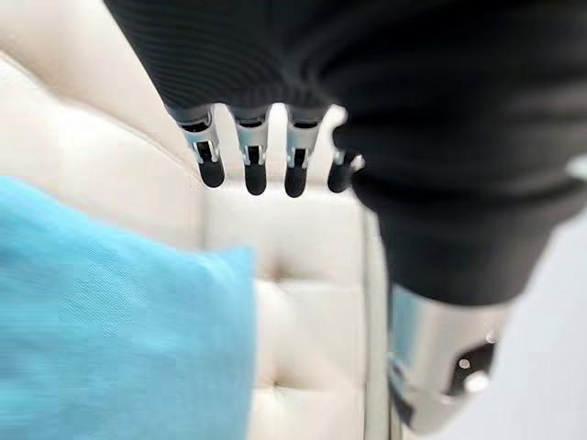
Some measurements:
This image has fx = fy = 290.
Between the spot at (21, 332) and the spot at (285, 423), the one closer to the camera is the spot at (21, 332).
The range from the camera to the spot at (259, 176) is 19.9 centimeters.
The scene depth at the spot at (384, 103) is 6.1 centimeters.
The distance between the lens and the spot at (479, 310) is 7.0 centimeters.
Measured in 3D, the distance from the spot at (429, 356) to the spot at (479, 310) is 2.0 centimeters.
